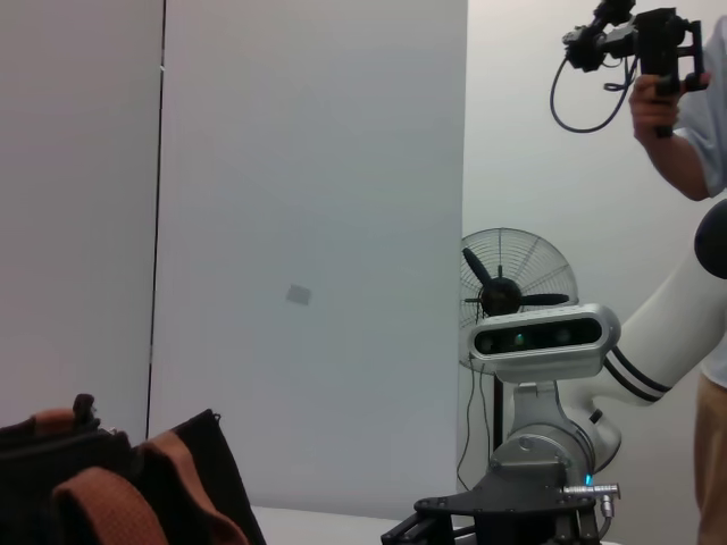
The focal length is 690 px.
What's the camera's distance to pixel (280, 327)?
0.9 m

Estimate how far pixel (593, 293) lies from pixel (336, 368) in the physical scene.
1.7 m

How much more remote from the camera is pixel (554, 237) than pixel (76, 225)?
1.6 m

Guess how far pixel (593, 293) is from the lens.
2.3 m

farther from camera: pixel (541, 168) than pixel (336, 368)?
Yep

